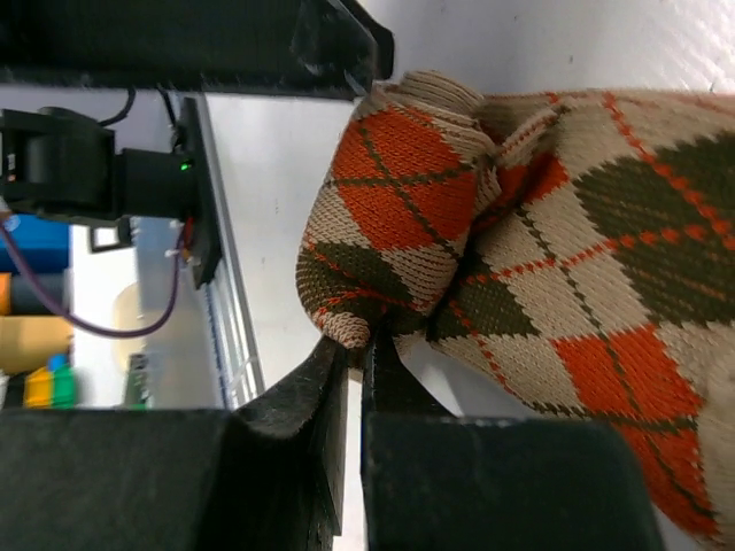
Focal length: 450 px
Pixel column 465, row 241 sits 119 mm from the camera.
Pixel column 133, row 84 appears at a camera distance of 91 mm.
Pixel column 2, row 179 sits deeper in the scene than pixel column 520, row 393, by 206 mm.
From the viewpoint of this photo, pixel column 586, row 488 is 30 mm away.
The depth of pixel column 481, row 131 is 109 mm.
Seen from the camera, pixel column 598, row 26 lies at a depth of 106 mm.
